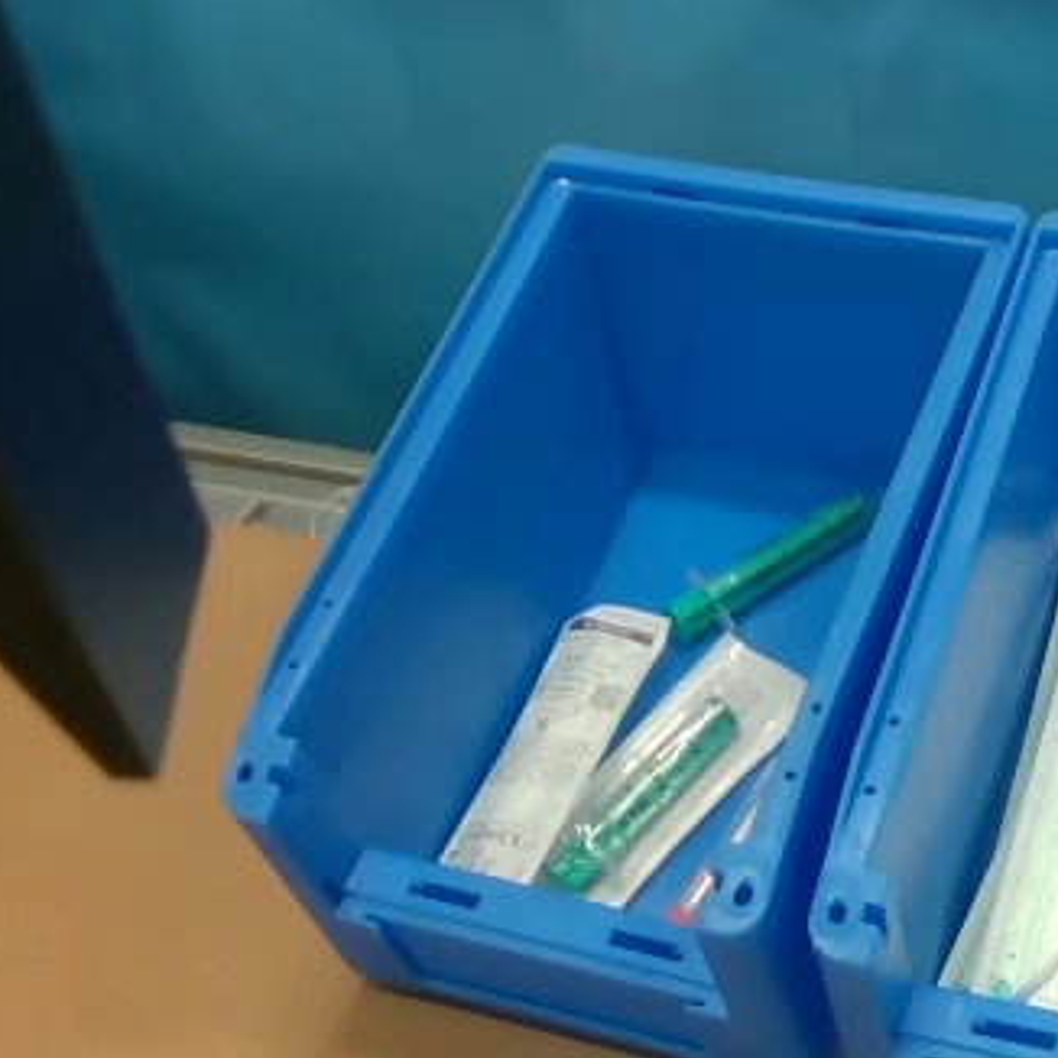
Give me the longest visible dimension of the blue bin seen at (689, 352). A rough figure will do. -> Approx. 26 centimeters
